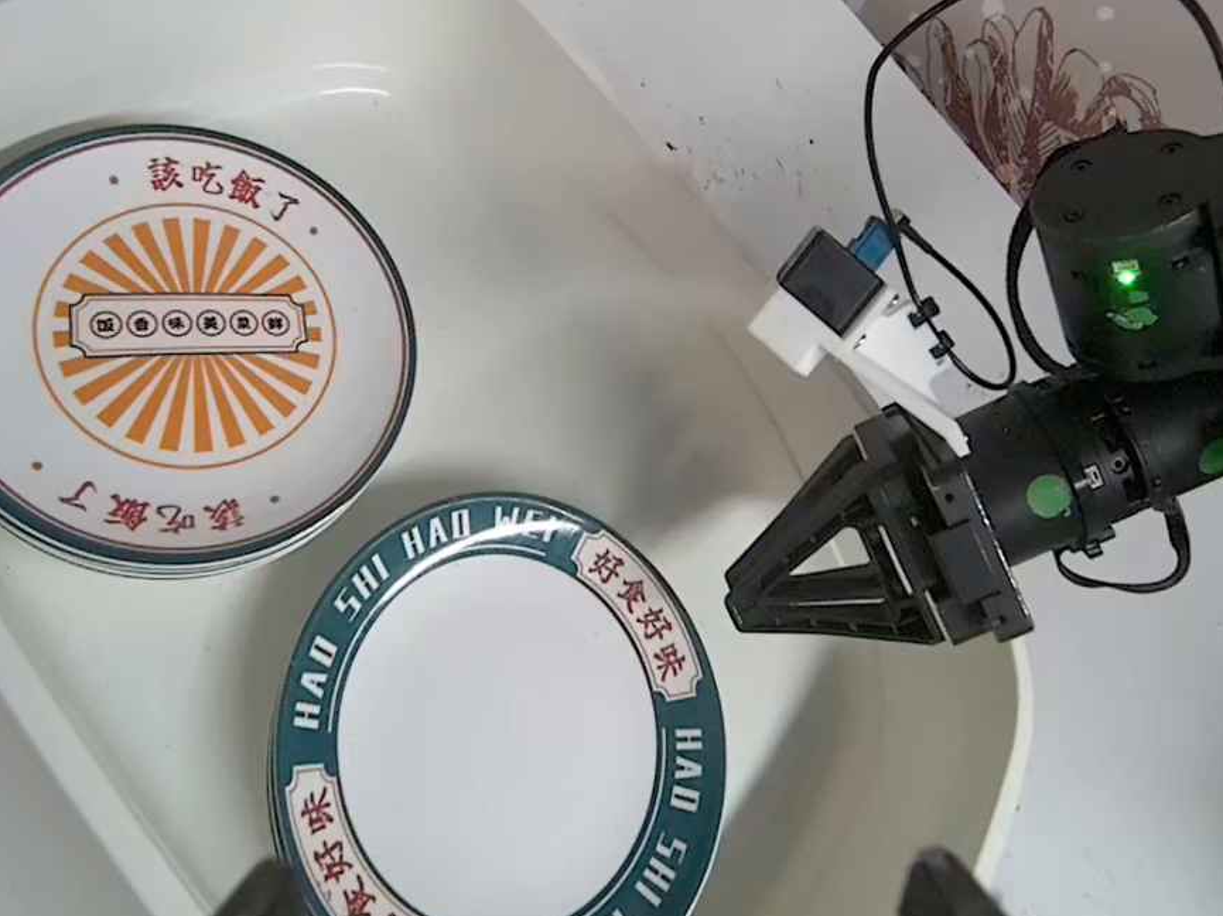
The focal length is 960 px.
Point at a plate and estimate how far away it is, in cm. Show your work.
Pixel: (498, 769)
Edges: (272, 766), (724, 766)
Span in pixels = 724 − 272 = 452 px
Actual span ≈ 18.4 cm
Distance = focal length × actual span ÷ span in pixels = 960 × 18.4 ÷ 452 = 39.1 cm
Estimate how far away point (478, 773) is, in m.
0.383
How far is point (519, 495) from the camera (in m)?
0.420
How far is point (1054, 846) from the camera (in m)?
0.493
